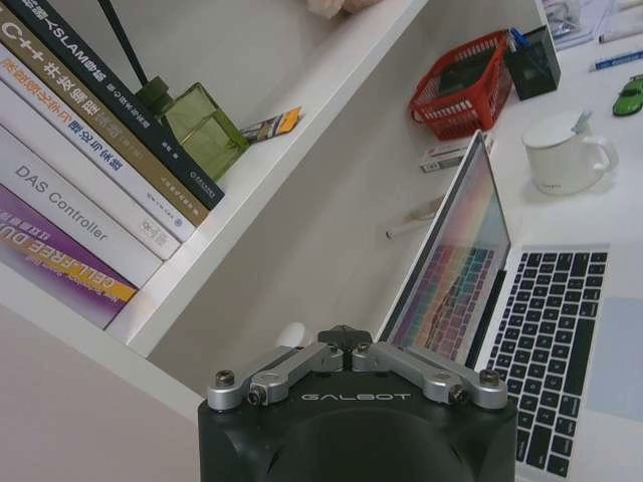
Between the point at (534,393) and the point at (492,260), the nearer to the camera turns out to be the point at (534,393).
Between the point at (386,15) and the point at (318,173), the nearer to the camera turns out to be the point at (386,15).
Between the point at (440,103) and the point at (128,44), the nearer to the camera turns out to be the point at (128,44).
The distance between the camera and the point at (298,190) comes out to 68 centimetres.
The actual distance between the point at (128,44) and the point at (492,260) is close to 49 centimetres.
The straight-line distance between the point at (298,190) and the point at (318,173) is 6 centimetres.
